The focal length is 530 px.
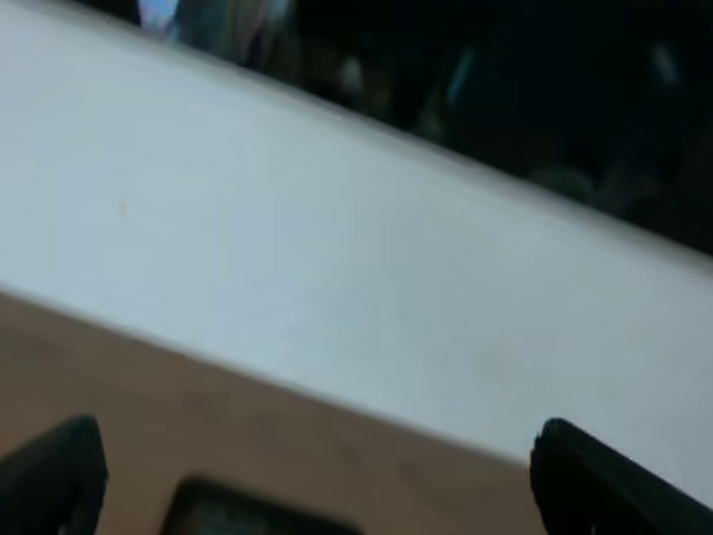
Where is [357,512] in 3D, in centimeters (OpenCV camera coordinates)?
(0.0, 26.6, 58.1)

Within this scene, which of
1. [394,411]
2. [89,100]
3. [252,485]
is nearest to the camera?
[252,485]

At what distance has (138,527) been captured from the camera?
455 mm

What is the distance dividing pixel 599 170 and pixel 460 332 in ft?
0.926

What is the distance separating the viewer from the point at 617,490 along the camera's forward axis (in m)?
0.073

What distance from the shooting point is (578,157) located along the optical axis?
0.714 m

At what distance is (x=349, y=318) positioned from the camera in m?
0.720

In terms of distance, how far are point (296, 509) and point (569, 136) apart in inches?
21.95

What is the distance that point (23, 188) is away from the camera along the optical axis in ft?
2.106

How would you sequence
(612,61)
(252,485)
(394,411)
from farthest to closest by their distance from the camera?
(394,411)
(612,61)
(252,485)

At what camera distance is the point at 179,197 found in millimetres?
655

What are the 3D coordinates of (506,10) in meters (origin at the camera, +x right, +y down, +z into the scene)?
(0.180, -0.312, 0.649)

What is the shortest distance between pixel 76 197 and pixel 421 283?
0.458 m

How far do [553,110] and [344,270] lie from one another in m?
0.338

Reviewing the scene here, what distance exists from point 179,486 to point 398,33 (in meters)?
0.553

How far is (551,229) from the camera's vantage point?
694 millimetres

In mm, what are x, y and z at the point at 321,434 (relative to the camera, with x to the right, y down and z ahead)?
(-46, 213, 683)

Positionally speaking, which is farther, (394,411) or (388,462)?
(394,411)

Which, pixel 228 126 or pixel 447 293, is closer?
pixel 228 126

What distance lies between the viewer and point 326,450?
0.660 metres

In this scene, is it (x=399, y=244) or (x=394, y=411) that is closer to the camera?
(x=399, y=244)

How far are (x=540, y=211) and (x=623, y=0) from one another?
0.273 m

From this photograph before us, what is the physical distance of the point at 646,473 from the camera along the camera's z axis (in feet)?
0.245
